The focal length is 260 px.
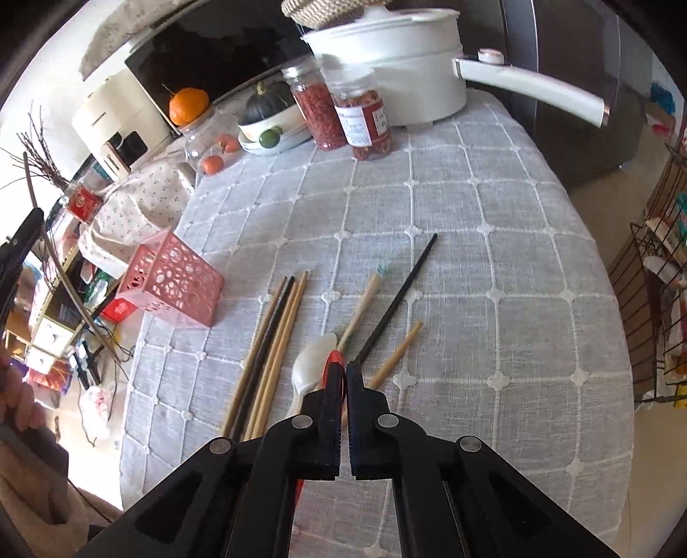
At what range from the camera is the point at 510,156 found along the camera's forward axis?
244 millimetres

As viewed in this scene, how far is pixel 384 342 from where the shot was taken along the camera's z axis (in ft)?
0.678

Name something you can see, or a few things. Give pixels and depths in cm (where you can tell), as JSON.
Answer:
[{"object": "white spoon", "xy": [311, 363], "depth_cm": 20.6}, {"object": "pink holder", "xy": [174, 281], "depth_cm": 22.5}, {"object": "red-handled utensil", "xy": [334, 359]}, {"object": "white pot", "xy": [399, 65]}, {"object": "black chopstick", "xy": [399, 296], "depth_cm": 21.6}, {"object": "wire rack", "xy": [661, 301]}]

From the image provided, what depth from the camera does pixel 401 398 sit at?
0.600 feet

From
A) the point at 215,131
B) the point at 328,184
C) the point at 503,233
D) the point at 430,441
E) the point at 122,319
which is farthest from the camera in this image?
the point at 122,319

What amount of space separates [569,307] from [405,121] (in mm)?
309

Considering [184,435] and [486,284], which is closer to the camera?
[486,284]

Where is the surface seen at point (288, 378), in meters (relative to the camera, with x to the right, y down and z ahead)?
(-0.049, 0.066, 0.218)

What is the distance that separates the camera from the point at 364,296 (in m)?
0.225

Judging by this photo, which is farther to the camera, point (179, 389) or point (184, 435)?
point (179, 389)

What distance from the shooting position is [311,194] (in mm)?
313

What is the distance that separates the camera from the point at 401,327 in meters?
0.208

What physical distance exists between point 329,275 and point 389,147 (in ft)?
0.651

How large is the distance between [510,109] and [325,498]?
64.4 centimetres

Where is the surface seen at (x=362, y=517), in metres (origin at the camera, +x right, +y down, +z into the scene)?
(0.013, 0.159, 0.148)

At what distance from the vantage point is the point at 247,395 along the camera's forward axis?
0.219 m

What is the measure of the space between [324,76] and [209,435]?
0.437 meters

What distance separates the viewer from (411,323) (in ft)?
0.678
